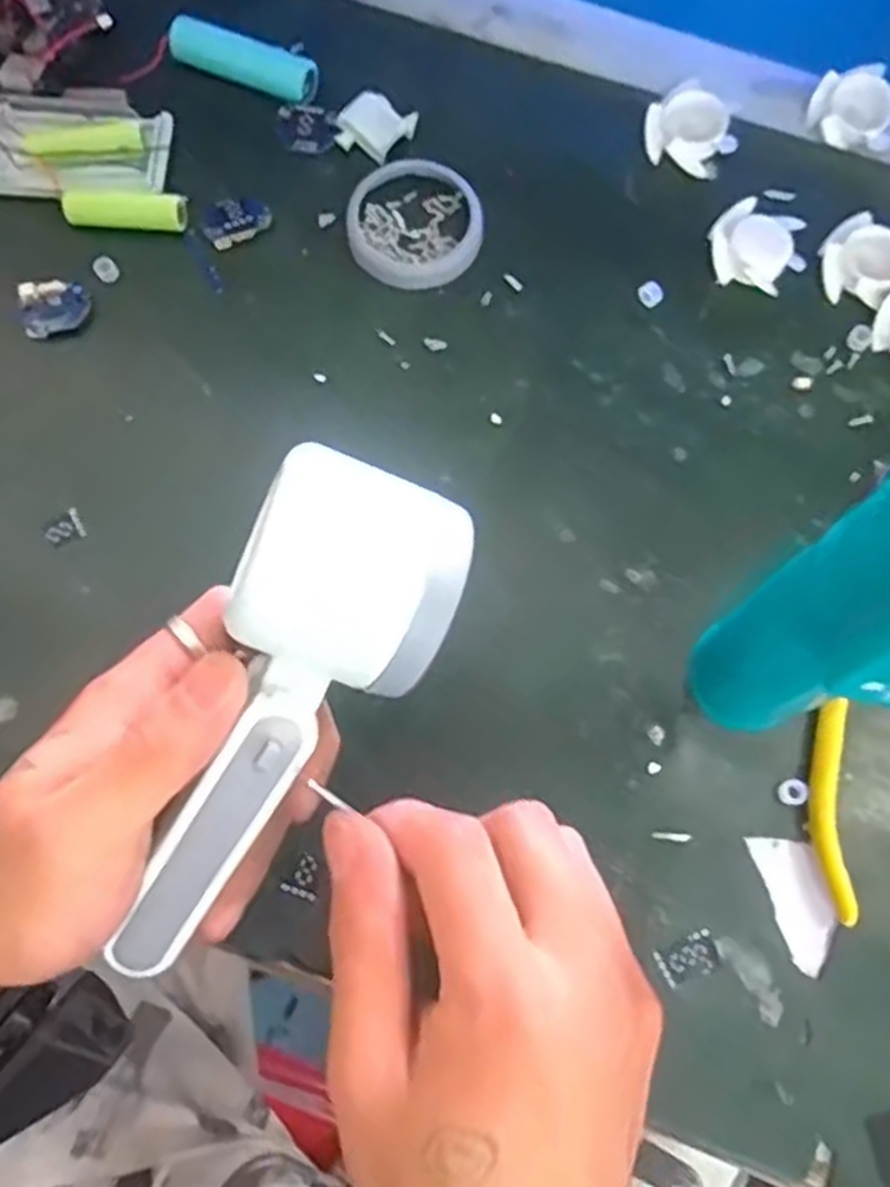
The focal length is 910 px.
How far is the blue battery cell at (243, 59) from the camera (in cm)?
40.9
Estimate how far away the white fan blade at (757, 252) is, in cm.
39.0
